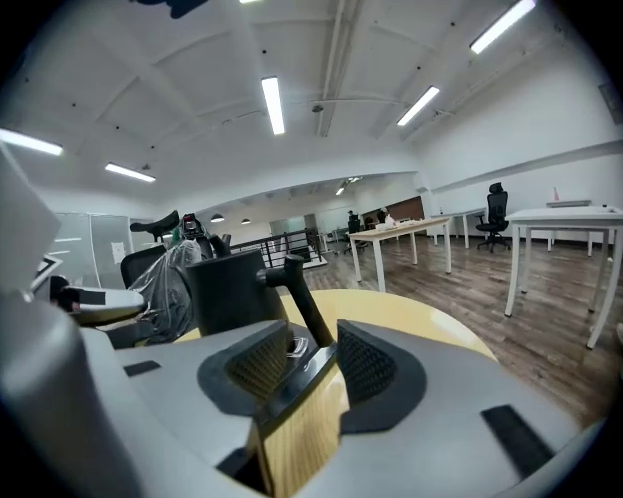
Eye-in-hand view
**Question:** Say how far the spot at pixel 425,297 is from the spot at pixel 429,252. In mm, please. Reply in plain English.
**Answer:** Straight-line distance, the spot at pixel 425,297 to the spot at pixel 429,252: 1935mm.

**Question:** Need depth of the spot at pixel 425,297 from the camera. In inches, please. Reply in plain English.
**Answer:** The depth of the spot at pixel 425,297 is 55.4in.

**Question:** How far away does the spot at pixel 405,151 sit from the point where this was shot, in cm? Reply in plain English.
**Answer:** The z-distance from the camera to the spot at pixel 405,151 is 376.3cm.

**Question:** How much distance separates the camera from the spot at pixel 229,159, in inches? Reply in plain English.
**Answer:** The distance between the lens and the spot at pixel 229,159 is 136.2in.

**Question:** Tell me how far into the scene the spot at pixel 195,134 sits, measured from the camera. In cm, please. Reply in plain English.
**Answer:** In this image, the depth of the spot at pixel 195,134 is roughly 240.1cm.

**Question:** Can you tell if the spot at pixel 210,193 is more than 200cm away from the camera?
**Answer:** Yes.

